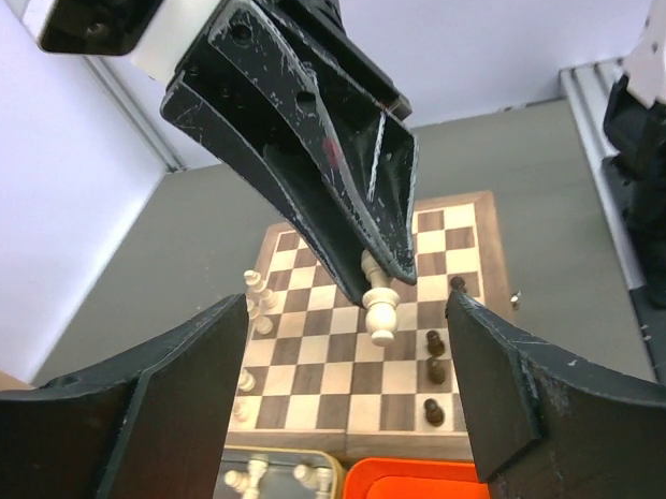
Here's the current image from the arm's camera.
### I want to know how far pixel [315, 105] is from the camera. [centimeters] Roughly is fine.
It's 16 cm away.

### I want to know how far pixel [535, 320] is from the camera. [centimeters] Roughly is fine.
It's 38 cm away.

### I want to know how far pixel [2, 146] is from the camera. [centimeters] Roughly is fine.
It's 59 cm away.

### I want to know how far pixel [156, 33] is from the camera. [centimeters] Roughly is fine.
It's 17 cm away.

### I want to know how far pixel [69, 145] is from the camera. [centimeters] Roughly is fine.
It's 68 cm away.

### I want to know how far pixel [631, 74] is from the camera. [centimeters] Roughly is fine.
It's 31 cm away.

